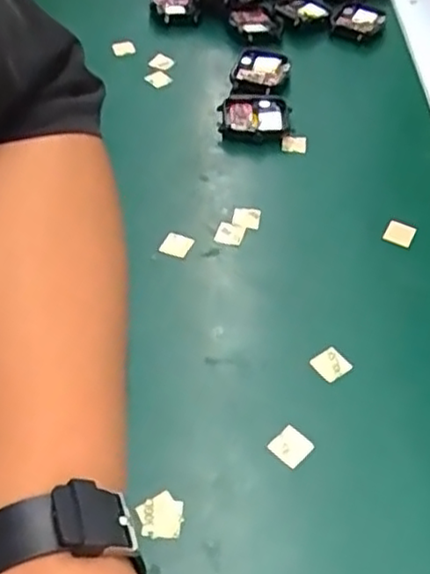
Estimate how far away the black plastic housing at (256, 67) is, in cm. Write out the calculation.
Opposite edges: (230, 73), (289, 73)
Actual span ≈ 4.2 cm
Apparent span = 289 − 230 = 59 px
Focal length ≈ 690 px
Depth = focal length × actual span / apparent span = 690 × 4.2 / 59 = 49.1 cm
